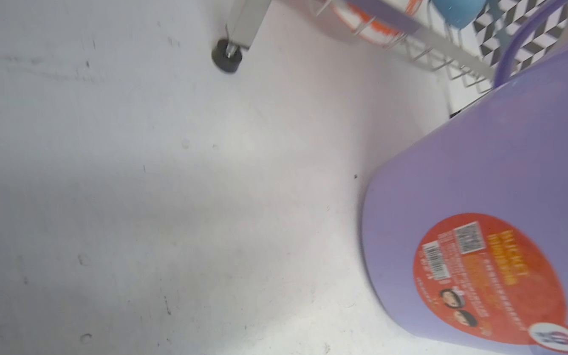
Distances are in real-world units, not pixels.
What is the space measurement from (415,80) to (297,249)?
0.881ft

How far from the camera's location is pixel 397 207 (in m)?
0.182

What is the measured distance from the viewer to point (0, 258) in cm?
12.3

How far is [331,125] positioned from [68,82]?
0.159 m

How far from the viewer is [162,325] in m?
0.136

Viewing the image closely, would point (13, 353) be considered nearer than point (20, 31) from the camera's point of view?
Yes

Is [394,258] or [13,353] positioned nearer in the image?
[13,353]

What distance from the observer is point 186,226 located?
0.157m

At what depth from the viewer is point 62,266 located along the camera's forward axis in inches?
5.09

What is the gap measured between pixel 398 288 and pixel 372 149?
0.124 meters

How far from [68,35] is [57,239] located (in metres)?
0.090

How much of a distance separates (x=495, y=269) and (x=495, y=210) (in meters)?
0.027

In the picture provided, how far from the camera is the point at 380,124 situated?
27.5 centimetres

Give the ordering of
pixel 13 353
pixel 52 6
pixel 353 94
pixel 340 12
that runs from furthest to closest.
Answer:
1. pixel 353 94
2. pixel 340 12
3. pixel 52 6
4. pixel 13 353

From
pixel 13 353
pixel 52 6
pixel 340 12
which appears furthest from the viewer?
pixel 340 12

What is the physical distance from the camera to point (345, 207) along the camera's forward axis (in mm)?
218

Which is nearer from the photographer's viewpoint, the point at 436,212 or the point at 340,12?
the point at 436,212

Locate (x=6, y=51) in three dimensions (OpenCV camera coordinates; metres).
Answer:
(-0.111, -0.046, 0.149)

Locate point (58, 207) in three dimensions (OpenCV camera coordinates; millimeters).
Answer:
(-91, 13, 136)

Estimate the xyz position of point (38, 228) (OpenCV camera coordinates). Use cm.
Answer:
(-9.5, 2.1, 13.1)

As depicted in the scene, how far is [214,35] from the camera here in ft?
0.676

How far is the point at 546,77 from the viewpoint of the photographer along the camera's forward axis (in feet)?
0.399

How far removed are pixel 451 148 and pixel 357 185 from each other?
87mm
